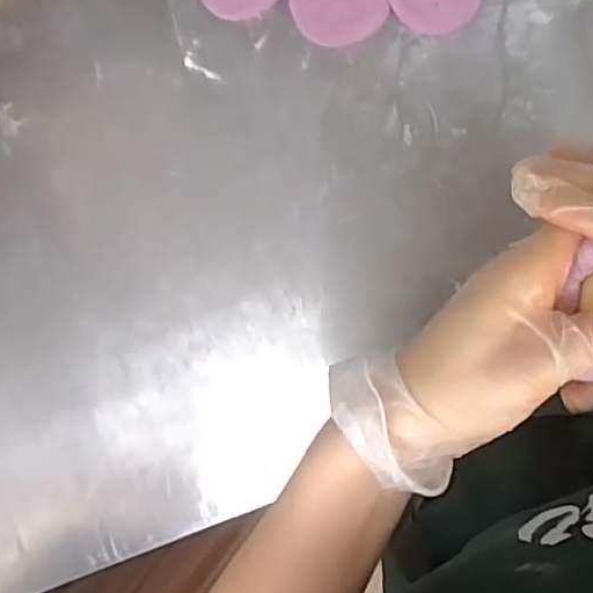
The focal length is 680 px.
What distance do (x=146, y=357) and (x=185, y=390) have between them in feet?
0.154

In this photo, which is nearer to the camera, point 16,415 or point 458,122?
point 458,122

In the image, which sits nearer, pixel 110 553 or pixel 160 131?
pixel 160 131

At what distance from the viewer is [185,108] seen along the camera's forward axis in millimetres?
618

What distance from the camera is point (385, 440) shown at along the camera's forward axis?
0.268 metres

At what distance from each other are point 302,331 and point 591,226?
0.400m

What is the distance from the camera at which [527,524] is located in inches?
12.61

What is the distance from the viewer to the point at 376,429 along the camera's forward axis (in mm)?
268

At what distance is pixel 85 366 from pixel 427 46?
0.428 meters

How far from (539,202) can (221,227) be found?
1.321 ft

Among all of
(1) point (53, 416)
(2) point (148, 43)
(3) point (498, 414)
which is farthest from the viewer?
(1) point (53, 416)

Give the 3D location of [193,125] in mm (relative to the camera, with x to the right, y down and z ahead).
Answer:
(-86, -152, 620)

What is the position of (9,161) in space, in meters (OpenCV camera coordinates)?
(-0.248, -0.124, 0.666)

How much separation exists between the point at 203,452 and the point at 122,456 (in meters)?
0.078

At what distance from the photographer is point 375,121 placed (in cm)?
57.8

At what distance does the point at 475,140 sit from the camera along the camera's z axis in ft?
1.836

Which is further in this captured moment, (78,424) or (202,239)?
(78,424)

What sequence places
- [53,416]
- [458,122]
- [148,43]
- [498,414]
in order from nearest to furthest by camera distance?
1. [498,414]
2. [458,122]
3. [148,43]
4. [53,416]

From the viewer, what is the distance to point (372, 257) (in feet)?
1.978

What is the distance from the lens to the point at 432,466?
27.3 centimetres

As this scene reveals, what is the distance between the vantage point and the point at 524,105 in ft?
1.786

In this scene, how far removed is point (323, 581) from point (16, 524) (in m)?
0.504

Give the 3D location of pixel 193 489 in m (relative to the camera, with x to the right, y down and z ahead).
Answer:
(-0.088, 0.176, 0.688)
